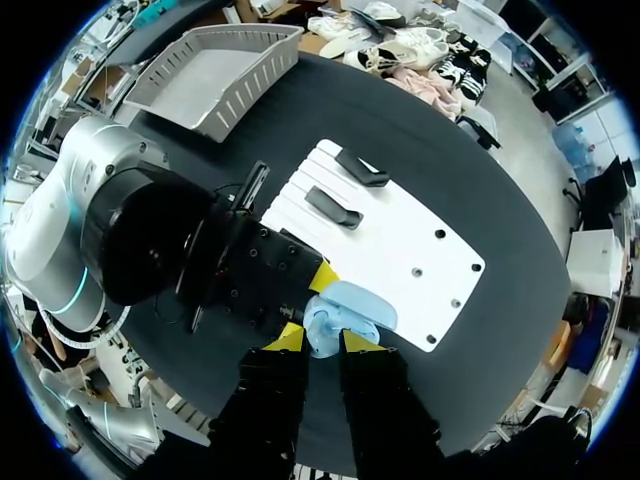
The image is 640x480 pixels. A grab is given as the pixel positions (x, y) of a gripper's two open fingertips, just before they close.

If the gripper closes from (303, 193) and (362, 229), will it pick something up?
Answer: Yes

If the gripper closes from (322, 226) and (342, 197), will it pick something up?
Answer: Yes

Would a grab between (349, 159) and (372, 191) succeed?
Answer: No

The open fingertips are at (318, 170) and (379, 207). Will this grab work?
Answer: No

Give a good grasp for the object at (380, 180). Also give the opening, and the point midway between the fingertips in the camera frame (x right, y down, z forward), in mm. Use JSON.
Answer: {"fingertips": [[350, 186], [369, 162]], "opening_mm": 42, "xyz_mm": [44, -96, 247]}

